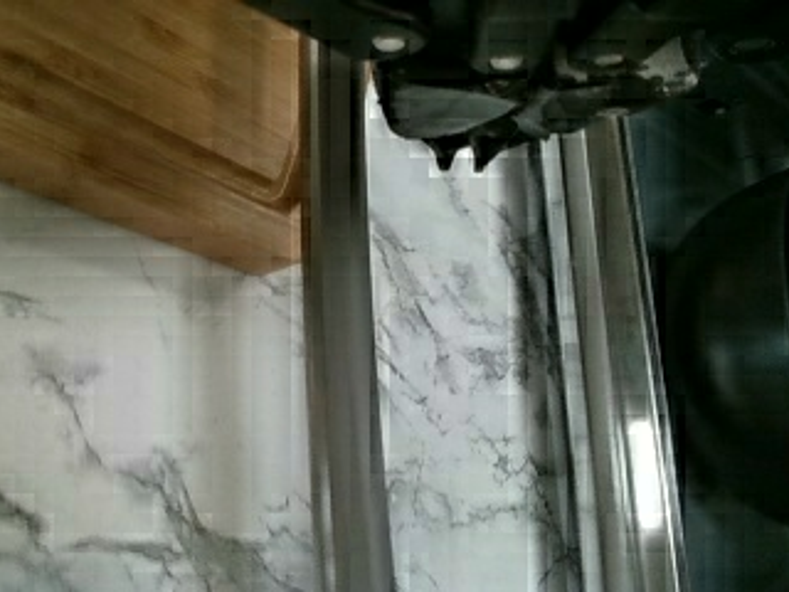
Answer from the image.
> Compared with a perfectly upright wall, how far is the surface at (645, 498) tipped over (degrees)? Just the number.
27
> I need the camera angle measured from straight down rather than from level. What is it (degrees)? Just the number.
48
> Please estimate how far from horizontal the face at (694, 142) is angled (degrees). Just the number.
2
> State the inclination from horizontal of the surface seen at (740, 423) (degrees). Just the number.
73
